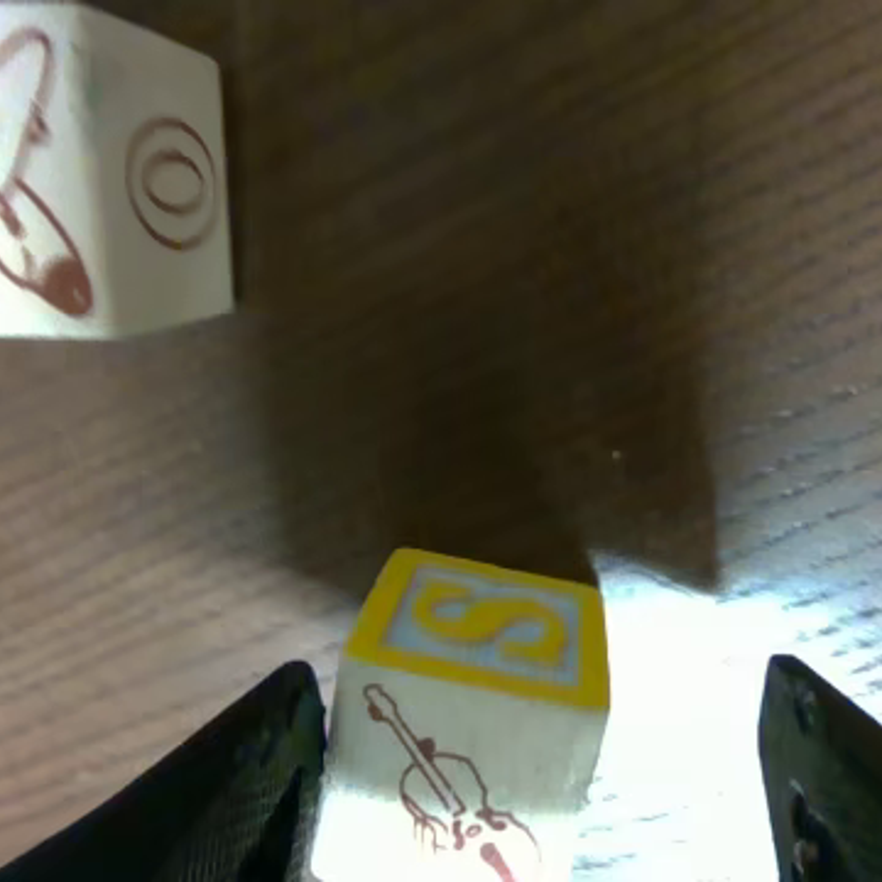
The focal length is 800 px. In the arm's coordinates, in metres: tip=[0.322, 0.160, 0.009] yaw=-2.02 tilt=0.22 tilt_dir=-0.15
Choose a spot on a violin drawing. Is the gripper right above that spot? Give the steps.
Violin drawing: pixel (471, 831)
Where the gripper would land: (525, 729)
Offset right in the picture ≈ -0.005 m
Offset up in the picture ≈ -0.007 m
Picture right, in the arm's axes = (cos(yaw), sin(yaw)) = (cos(-2.02), sin(-2.02)) = (-0.434, -0.901)
Picture up, in the arm's axes = (-sin(yaw), cos(yaw)) = (0.901, -0.434)
Move = offset right × picture right + offset up × picture up = -0.005 × (-0.434, -0.901) + (-0.007) × (0.901, -0.434) = (-0.004, 0.008) m
Goal = tip + move = (0.322, 0.160) + (-0.004, 0.008) = (0.318, 0.168) m
Length of the move = √((-0.004)² + 0.008²) = 0.009 m
Lined up (within 0.02 m)? 0.009 < 0.02, so yes
